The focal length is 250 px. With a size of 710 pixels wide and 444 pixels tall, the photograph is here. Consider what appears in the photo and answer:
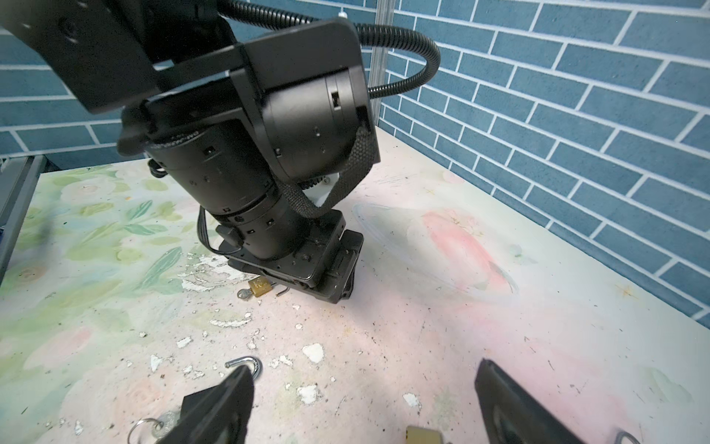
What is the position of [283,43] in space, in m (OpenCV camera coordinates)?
(-0.035, -0.078, 0.110)

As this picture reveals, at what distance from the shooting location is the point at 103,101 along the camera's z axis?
0.101 m

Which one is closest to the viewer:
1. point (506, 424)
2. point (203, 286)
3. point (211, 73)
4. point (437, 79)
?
point (506, 424)

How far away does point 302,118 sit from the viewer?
122 mm

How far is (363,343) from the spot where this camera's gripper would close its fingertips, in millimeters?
180

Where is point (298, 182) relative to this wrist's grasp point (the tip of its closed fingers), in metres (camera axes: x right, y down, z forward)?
(-0.036, -0.078, 0.054)

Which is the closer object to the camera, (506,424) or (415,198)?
(506,424)

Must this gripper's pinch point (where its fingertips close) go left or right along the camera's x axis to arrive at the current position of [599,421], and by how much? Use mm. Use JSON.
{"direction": "right", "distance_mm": 228}

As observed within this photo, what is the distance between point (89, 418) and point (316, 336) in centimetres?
18.3

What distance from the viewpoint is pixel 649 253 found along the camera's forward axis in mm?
384

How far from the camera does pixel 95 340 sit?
0.776 feet

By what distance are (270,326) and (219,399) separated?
0.670 feet

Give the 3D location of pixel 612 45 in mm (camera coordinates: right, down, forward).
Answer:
(358, -251, 357)

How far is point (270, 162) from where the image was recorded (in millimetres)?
133

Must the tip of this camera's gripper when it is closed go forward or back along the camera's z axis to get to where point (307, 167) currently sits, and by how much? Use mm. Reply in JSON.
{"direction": "forward", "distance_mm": 42}

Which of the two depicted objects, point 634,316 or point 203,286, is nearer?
point 203,286

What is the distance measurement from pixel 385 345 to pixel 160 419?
0.657ft

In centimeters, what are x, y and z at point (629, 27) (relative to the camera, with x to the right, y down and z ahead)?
(36.4, -26.2, 34.0)

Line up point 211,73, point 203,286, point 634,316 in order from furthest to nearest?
point 634,316, point 203,286, point 211,73

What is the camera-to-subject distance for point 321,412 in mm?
216

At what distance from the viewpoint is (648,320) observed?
1.094 ft

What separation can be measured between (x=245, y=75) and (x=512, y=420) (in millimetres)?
154

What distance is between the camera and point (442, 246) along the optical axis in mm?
393

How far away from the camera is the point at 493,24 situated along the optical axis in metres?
0.469

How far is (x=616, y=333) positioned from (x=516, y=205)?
0.277 m

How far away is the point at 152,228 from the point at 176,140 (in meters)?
0.304
